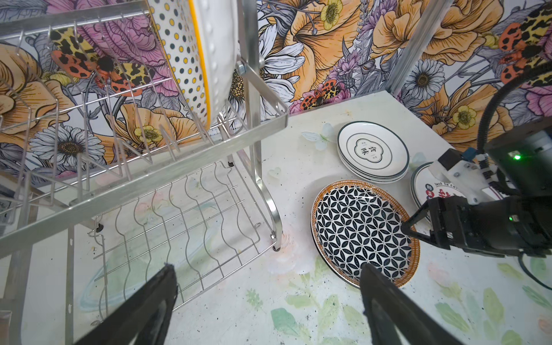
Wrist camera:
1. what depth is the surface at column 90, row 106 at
41.6 centimetres
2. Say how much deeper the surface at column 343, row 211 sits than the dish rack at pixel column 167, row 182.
32.4 centimetres
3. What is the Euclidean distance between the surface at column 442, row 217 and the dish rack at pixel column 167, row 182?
35.5 centimetres
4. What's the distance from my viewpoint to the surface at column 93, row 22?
22.4 centimetres
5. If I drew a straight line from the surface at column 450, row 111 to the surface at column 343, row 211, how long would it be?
50.9 centimetres
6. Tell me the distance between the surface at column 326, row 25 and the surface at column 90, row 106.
57.3 centimetres
